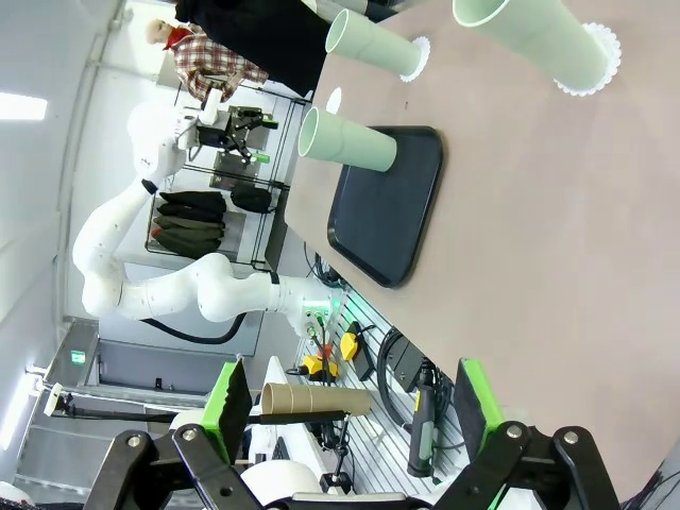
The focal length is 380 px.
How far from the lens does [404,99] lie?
2.149 ft

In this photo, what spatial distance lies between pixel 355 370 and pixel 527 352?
0.636 meters

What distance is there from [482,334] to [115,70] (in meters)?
4.457

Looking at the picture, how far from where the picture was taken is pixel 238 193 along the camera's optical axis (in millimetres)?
4008

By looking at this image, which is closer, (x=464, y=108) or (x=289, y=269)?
(x=464, y=108)

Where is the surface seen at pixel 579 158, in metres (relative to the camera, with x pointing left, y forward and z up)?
(-0.245, 0.330, 0.110)

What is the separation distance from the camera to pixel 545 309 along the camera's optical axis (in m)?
0.354

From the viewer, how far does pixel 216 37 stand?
1.621 metres

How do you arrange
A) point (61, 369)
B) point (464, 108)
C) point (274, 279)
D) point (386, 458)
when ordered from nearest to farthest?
point (464, 108) → point (386, 458) → point (274, 279) → point (61, 369)

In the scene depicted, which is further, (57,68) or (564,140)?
(57,68)

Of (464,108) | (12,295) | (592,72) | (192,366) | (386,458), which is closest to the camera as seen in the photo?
(592,72)

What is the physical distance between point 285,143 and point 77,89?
2.473 meters

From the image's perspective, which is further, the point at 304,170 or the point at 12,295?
the point at 12,295

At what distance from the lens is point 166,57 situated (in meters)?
3.424

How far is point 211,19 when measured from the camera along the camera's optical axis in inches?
60.72

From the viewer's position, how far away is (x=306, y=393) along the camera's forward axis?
822 mm

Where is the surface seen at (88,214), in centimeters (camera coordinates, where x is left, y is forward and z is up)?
(287.1, 372.4, 60.3)

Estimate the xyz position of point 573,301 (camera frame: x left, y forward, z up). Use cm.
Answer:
(-22.6, 32.5, -3.3)

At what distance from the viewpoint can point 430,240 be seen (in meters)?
0.544

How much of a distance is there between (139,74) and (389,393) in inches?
165.39

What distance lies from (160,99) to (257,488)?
4311mm

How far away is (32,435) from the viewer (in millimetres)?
2302

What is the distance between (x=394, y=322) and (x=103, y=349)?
4739mm
